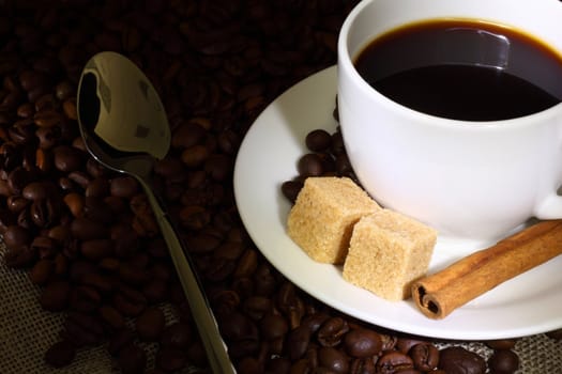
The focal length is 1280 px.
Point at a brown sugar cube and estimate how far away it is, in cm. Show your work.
Pixel: (389, 253)
Edges: (353, 283), (424, 224)
Size in the image = √((424 − 353)² + (283 − 224)²) = 92 px
Real size ≈ 2.3 cm
Distance = focal length × real size / size in the image = 1280 × 2.3 / 92 = 32.0 cm
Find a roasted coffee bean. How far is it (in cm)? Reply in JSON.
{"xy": [362, 343], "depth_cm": 32.6}
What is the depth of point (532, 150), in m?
0.301
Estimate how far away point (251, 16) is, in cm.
41.8
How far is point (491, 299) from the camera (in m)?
0.319
